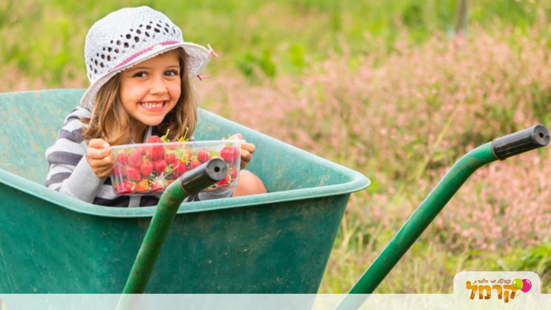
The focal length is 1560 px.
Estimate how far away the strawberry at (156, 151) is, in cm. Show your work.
Opposite edges: (146, 152), (165, 152)
Actual size ≈ 3.5 cm
Size in the image = 165 − 146 = 19 px
Distance from the camera = focal length × actual size ÷ size in the image = 1560 × 3.5 ÷ 19 = 287.4 cm
